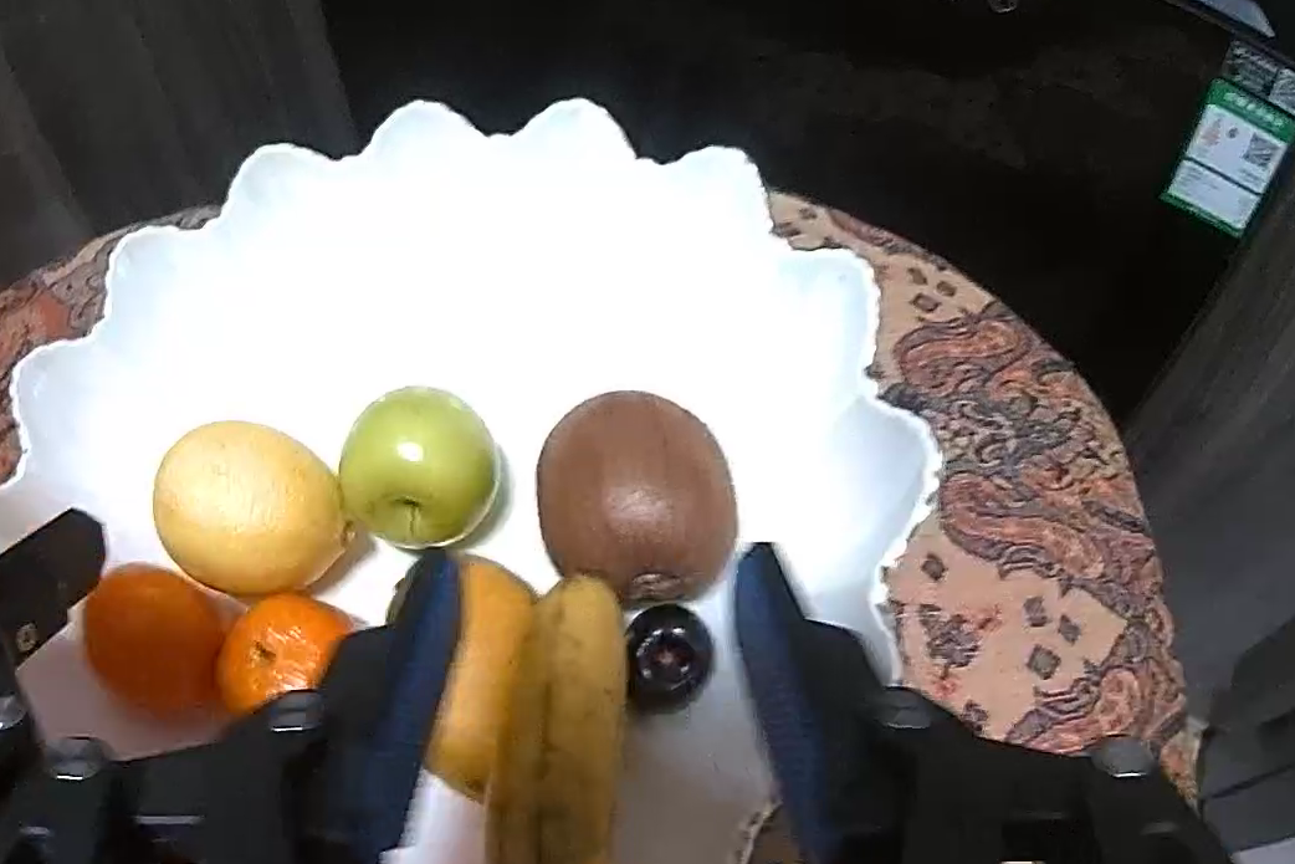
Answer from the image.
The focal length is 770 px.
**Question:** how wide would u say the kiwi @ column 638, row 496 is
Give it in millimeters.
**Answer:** 54 millimeters.

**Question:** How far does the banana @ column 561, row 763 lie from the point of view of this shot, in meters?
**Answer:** 0.136 meters.

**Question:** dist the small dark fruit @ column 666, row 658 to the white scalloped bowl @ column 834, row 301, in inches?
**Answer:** 4.4 inches.

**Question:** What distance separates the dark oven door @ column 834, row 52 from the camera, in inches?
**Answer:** 12.9 inches.

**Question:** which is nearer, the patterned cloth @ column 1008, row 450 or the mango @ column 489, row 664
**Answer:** The mango.

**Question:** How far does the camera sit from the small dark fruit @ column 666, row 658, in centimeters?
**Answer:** 18.6 centimeters.

